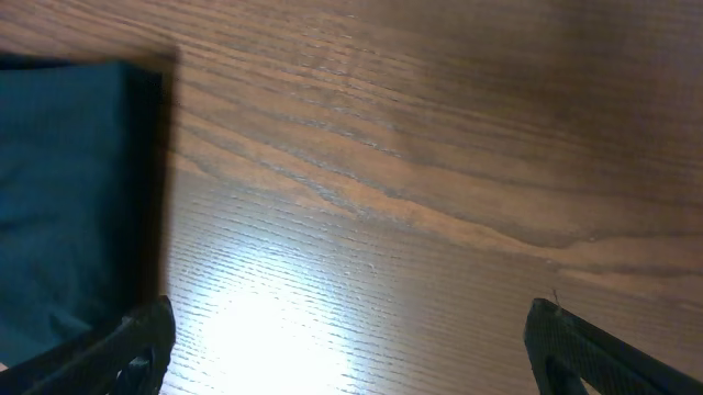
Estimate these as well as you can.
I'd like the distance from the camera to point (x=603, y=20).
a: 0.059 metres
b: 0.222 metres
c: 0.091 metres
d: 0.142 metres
b: 0.222 metres

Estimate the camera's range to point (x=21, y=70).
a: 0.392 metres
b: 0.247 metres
b: 0.247 metres

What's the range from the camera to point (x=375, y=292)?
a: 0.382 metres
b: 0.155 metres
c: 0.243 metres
c: 0.243 metres

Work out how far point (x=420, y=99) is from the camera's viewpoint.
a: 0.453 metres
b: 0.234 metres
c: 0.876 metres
b: 0.234 metres

